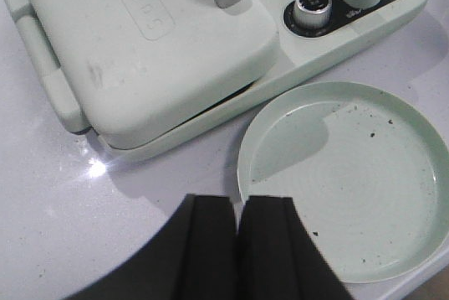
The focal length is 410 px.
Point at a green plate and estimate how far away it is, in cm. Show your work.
Pixel: (364, 167)
Edge pixels: (267, 105), (440, 244)
Apparent size = √((440 − 267)² + (244 − 105)²) = 222 px
Real size ≈ 18.3 cm
Depth = focal length × real size ÷ apparent size = 410 × 18.3 ÷ 222 = 33.8 cm
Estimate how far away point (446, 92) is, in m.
0.410
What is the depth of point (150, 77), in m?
0.309
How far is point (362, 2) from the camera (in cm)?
34.3
